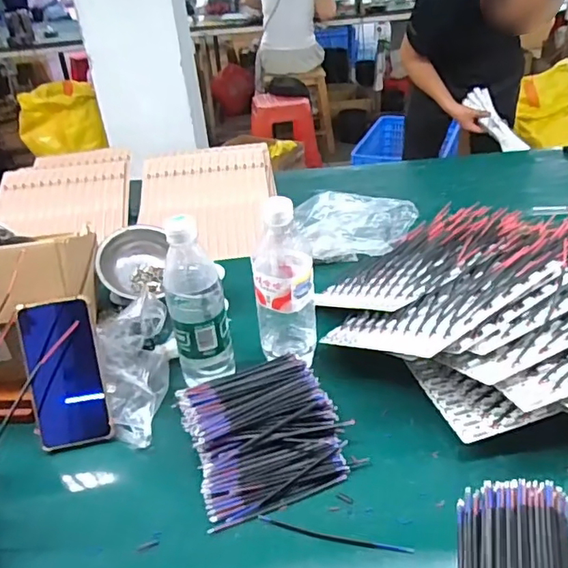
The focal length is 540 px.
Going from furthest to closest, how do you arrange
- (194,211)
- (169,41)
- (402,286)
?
(169,41) > (194,211) > (402,286)

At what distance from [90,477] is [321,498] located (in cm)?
24.3

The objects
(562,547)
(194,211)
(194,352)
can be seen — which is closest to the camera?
(562,547)

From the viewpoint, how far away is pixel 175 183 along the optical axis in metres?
1.018

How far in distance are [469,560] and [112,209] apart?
0.896 metres

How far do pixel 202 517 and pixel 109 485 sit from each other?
118 millimetres

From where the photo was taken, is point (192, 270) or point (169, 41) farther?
point (169, 41)

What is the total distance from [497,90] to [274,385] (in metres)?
1.450

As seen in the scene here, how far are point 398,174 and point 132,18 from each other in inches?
49.38

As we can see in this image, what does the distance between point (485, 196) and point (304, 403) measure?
87.2cm

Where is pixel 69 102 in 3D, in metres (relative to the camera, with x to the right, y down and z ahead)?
(-0.844, -0.713, 2.126)

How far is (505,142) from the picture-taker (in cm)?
160.6

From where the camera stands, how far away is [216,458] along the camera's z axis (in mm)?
550

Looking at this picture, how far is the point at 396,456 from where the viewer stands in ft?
1.850

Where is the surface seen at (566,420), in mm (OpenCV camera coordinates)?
(295, 143, 564)

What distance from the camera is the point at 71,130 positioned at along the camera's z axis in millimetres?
2102

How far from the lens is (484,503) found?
0.903 ft

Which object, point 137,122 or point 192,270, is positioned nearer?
point 192,270

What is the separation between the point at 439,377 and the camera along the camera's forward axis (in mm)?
640

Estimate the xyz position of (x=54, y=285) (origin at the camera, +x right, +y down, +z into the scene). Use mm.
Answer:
(-250, 1, 589)

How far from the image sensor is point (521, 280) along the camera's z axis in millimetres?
617

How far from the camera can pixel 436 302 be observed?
640 mm

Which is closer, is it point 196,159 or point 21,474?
point 21,474
